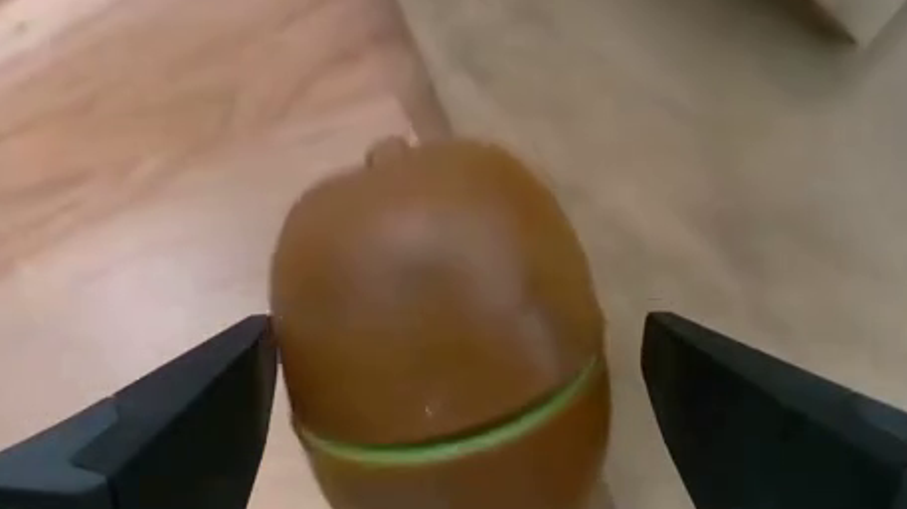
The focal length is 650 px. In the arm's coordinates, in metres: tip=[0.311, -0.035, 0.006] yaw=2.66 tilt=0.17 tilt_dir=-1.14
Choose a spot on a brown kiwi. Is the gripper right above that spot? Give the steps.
Brown kiwi: at (440, 358)
Going straight down, the gripper lands at: (467, 340)
Gap right in the image ≈ -0.003 m
Gap up in the image ≈ 0.005 m, ignoring height (the point only appears below the landing spot because of the viewpoint)
Image right, in the arm's axes = (cos(yaw), sin(yaw)) = (cos(2.66), sin(2.66)) = (-0.886, 0.463)
Image up, in the arm's axes = (-sin(yaw), cos(yaw)) = (-0.463, -0.886)
Move = gap right × image right + gap up × image up = -0.003 × (-0.886, 0.463) + 0.005 × (-0.463, -0.886) = (0.000, -0.006) m
Goal = tip + move = (0.311, -0.035) + (0.000, -0.006) = (0.311, -0.041) m
Distance to move = √(0.000² + (-0.006)²) = 0.006 m
Lined up (within 0.02 m)? 0.006 < 0.02, so yes
